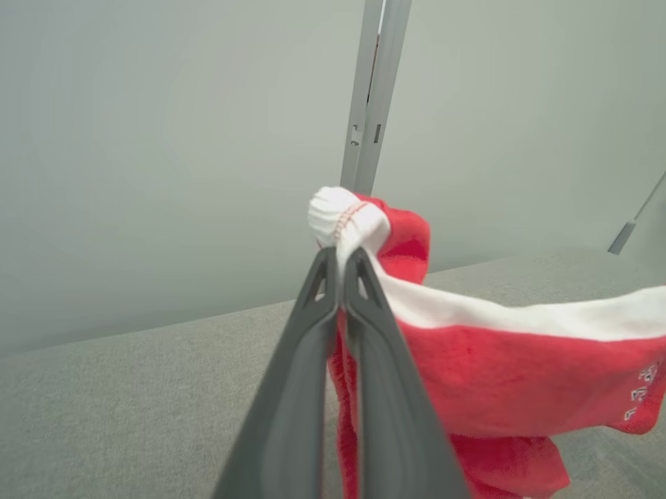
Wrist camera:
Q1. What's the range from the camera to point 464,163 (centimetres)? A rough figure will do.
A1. Roughly 73 cm

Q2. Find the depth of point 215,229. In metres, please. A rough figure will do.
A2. Roughly 0.59 m

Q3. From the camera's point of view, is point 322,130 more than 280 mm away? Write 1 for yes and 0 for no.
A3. 1

